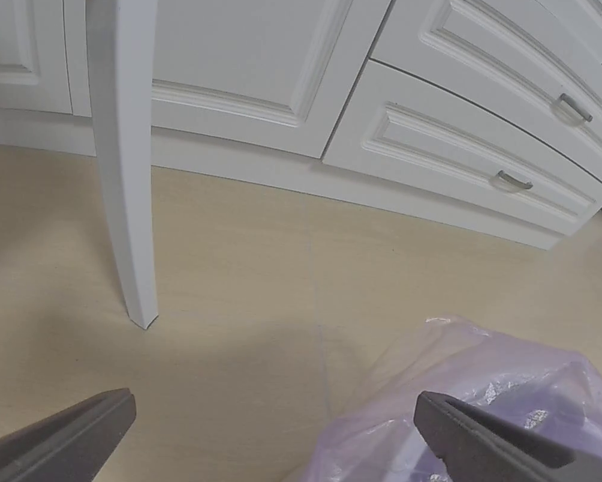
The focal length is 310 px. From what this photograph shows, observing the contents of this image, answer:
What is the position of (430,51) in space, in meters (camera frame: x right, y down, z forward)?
(0.180, -0.256, 0.371)

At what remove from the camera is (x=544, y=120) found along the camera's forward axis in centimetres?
45.6

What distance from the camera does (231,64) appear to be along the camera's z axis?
36.8cm

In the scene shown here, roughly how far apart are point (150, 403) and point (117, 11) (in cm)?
32.7

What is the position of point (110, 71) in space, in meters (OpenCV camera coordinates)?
(-0.089, -0.081, 0.120)

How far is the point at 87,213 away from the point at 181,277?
177mm

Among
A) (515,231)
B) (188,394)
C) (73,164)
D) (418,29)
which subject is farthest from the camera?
(515,231)

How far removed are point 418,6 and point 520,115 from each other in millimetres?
269

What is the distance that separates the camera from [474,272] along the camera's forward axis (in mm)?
602

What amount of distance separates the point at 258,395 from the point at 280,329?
0.090 meters

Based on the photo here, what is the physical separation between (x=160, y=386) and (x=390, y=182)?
490mm

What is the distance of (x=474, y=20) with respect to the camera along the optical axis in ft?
1.098

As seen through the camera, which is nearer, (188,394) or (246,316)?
(188,394)

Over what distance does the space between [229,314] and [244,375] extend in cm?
7.9

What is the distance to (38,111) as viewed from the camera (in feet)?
1.210

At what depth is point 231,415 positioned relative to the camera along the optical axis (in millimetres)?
296

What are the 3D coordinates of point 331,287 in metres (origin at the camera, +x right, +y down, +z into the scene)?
(0.046, 0.068, 0.454)

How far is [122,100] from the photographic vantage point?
0.133 metres

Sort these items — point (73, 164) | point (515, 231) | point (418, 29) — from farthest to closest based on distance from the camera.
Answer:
1. point (515, 231)
2. point (73, 164)
3. point (418, 29)

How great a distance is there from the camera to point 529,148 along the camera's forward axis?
50.4cm

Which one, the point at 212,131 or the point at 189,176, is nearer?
the point at 212,131

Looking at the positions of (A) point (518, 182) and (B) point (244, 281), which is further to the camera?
(A) point (518, 182)

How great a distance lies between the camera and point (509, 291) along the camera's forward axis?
0.607 metres
